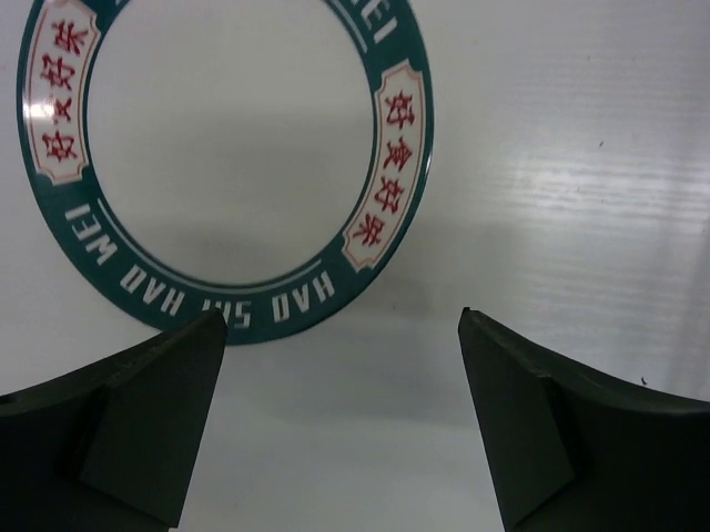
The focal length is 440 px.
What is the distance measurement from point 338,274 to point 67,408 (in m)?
0.117

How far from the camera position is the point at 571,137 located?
16.1cm

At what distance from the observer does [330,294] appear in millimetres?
179

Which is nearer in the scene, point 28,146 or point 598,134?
point 598,134

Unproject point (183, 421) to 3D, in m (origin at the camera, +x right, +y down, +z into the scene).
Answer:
(-0.047, 0.042, 0.116)

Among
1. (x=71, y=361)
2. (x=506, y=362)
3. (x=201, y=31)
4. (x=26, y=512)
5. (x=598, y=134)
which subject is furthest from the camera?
(x=71, y=361)

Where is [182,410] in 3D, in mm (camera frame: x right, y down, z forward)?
(-47, 38, 115)

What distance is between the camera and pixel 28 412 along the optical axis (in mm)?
65

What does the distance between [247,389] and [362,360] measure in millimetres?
59

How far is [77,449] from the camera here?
0.072 metres

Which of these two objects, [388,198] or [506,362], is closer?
[506,362]

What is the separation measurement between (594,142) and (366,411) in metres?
0.144

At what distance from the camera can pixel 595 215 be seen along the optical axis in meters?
0.163

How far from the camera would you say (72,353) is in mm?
224

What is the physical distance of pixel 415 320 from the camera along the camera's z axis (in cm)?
18.4

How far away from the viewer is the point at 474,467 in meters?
0.190

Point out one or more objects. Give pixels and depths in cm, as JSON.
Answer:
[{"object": "teal-rimmed plate", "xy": [227, 144], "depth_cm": 18.6}]

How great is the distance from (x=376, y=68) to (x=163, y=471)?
0.492 feet
